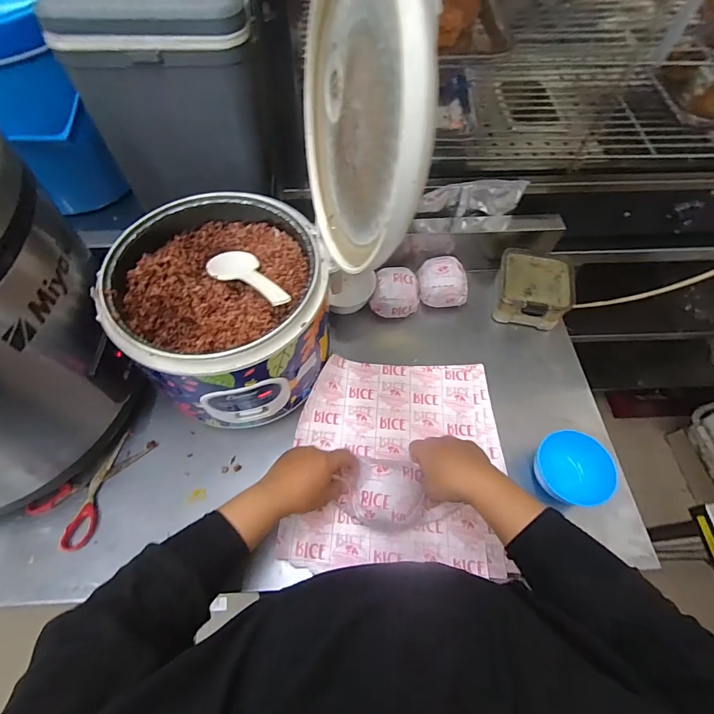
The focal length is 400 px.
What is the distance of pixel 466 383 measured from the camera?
594mm

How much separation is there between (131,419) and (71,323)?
18.1 centimetres

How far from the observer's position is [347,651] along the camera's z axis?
271mm

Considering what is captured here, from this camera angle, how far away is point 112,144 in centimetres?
56.0

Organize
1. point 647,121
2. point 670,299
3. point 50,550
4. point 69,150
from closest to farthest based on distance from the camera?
point 50,550 < point 69,150 < point 647,121 < point 670,299

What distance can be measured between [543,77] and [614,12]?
0.440 feet

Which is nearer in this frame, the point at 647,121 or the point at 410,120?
the point at 410,120

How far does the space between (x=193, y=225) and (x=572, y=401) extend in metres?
0.577

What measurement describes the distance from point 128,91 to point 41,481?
502mm

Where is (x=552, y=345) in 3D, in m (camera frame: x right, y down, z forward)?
(0.301, -0.018, 0.628)

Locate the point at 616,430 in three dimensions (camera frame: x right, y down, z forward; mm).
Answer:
(931, 265, 1481)

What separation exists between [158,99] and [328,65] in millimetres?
275

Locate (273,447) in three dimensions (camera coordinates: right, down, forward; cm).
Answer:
(-11.5, 12.4, 54.3)

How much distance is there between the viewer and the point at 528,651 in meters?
0.253

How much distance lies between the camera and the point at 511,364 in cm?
60.9

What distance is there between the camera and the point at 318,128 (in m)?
0.433

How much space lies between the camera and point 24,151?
51.6cm

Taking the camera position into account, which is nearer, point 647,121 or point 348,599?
point 348,599

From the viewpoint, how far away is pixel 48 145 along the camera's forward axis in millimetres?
549

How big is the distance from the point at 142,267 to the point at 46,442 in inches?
9.38

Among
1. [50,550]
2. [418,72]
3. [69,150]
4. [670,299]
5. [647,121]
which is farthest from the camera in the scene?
[670,299]

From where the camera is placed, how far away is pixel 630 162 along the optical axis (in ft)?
2.096
